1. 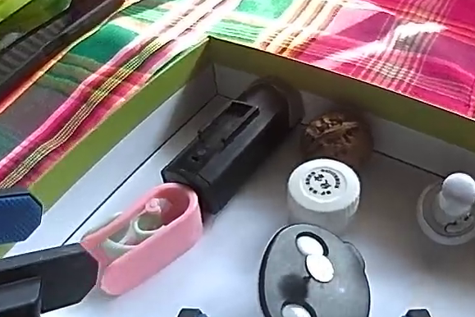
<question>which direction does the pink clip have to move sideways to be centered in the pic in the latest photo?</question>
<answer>Right.</answer>
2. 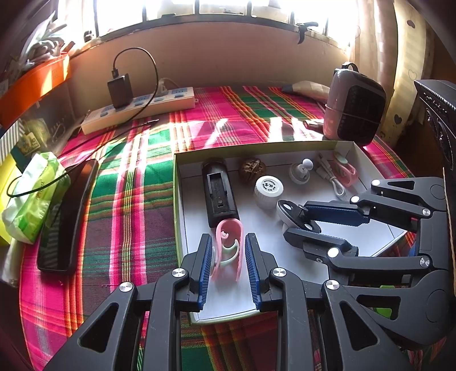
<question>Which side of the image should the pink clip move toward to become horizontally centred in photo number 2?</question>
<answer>Left.</answer>
